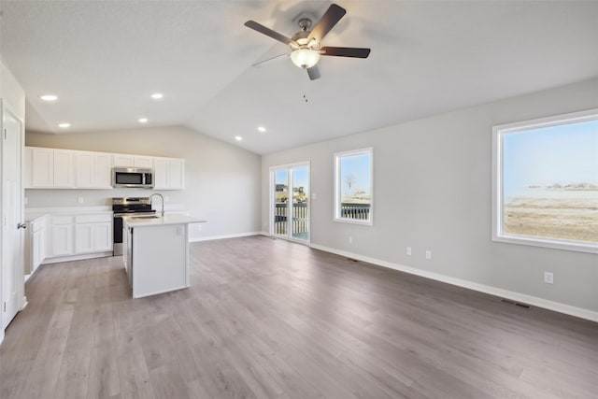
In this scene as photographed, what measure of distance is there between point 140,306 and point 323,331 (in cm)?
220

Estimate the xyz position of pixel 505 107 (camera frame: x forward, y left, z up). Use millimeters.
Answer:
(3369, -2620, 1164)

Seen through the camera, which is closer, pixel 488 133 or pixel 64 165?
pixel 488 133

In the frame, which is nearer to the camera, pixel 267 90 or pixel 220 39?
pixel 220 39

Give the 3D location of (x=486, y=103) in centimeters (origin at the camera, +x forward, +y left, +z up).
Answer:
(350, -247, 127)

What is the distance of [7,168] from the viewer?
2.61 metres

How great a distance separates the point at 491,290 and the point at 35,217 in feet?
22.9

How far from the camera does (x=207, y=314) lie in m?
2.94

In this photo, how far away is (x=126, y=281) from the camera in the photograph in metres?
4.05

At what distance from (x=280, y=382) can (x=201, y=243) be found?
18.3 feet

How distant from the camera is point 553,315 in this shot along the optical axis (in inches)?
114

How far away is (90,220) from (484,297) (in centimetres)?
687

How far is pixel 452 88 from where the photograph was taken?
334 cm

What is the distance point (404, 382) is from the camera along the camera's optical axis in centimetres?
188

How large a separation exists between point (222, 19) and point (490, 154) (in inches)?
140

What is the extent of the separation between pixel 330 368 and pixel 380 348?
529mm

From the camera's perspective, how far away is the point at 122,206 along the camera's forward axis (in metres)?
5.75

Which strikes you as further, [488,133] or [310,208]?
[310,208]

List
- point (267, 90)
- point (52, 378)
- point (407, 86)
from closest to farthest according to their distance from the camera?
point (52, 378) < point (407, 86) < point (267, 90)

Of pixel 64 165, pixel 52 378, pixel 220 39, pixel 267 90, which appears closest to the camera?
pixel 52 378

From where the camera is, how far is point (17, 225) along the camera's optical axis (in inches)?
113

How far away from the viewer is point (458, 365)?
205 cm

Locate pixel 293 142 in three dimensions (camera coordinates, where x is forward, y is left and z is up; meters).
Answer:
(6.57, 0.13, 1.41)
